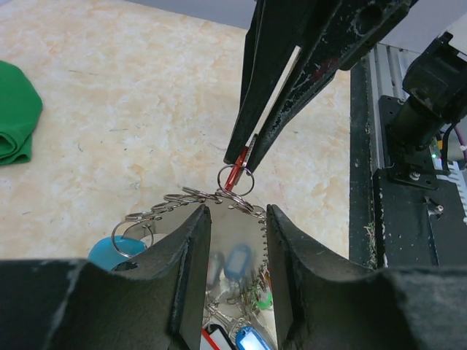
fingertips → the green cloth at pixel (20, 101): 15.5 in
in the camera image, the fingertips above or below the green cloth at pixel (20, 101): below
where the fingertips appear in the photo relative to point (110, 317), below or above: above
